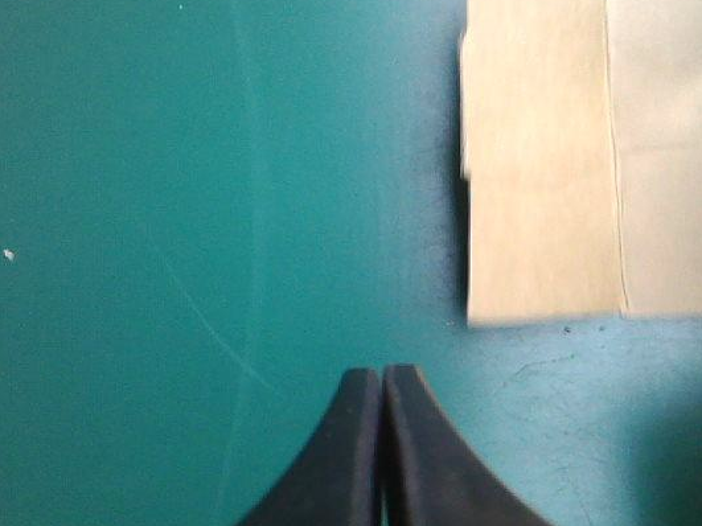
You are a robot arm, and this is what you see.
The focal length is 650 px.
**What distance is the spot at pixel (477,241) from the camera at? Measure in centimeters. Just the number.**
32.7

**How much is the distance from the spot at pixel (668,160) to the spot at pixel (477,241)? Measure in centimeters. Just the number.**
10.0

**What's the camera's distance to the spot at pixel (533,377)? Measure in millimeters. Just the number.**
320

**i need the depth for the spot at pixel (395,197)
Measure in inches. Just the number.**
13.2

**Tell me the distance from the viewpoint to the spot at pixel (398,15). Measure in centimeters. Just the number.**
34.4

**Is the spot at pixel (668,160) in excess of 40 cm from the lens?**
No

